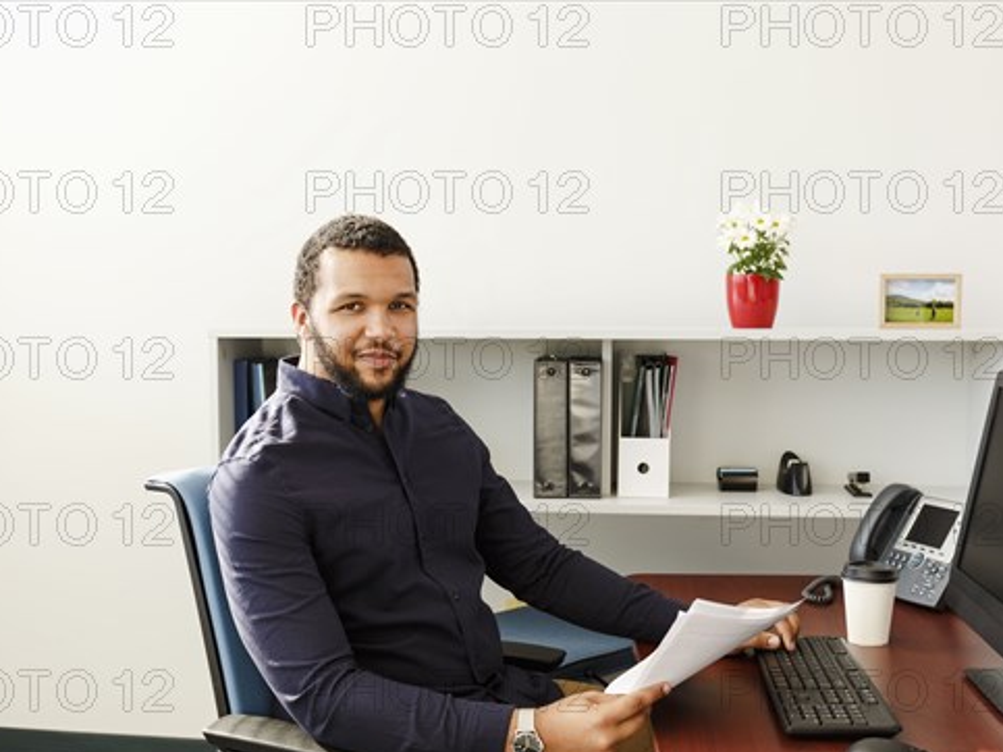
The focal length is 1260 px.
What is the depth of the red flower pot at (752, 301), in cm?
279.7
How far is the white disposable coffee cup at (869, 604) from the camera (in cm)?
202.0
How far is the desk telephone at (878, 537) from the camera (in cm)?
234.8
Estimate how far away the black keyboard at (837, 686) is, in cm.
169.7
